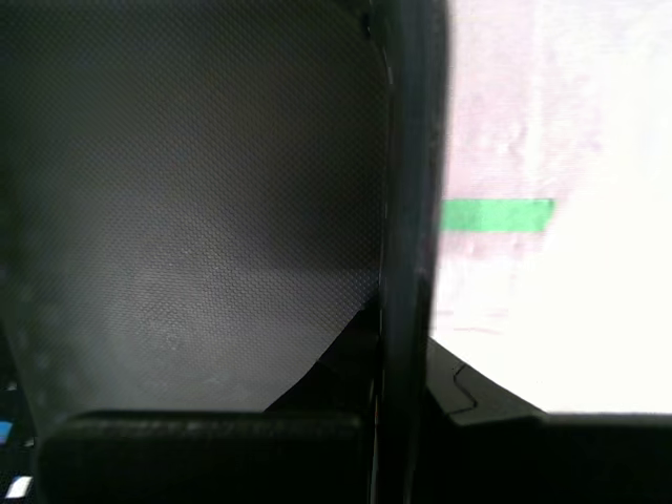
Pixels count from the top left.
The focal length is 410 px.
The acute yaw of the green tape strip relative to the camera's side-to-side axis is 1°.
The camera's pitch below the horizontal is 76°.
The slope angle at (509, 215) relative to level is 0°.
